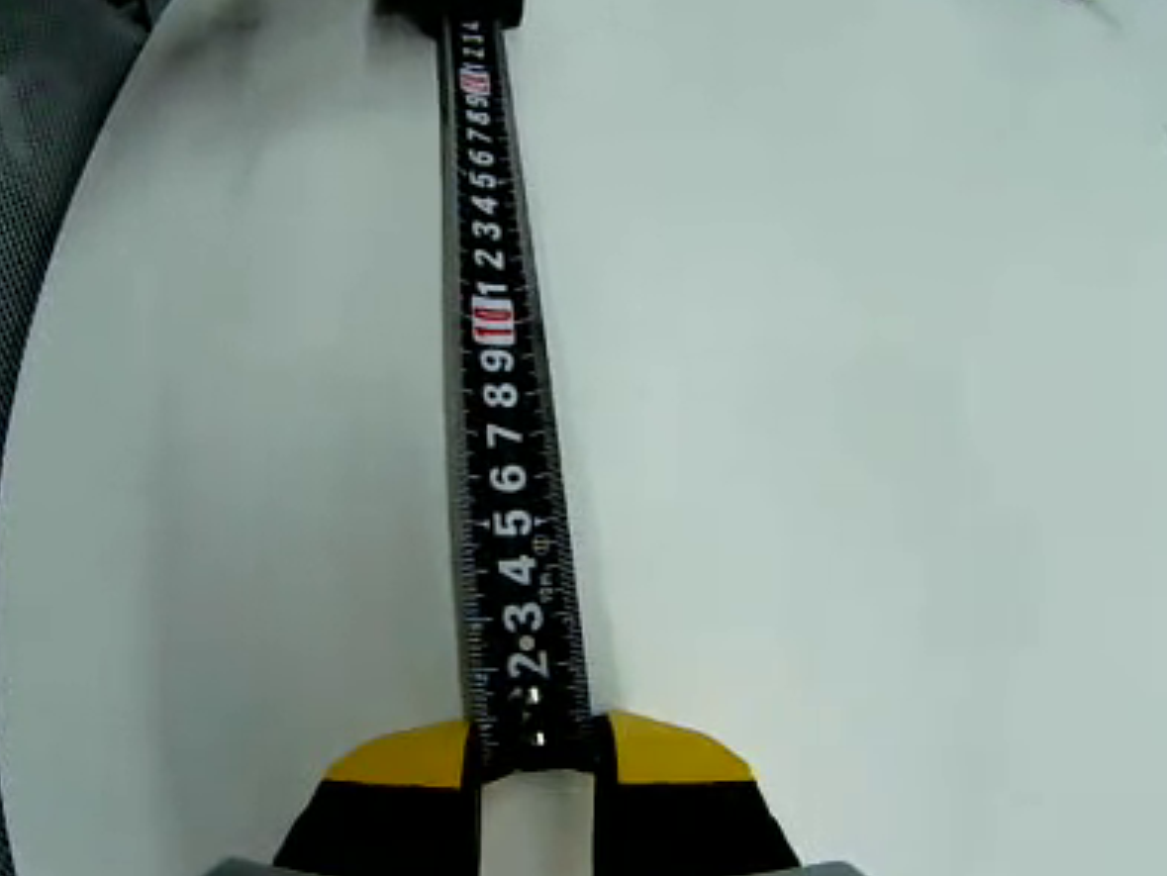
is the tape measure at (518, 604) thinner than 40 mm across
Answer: Yes.
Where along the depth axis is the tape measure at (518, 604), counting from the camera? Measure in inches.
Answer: About 4.5 in.
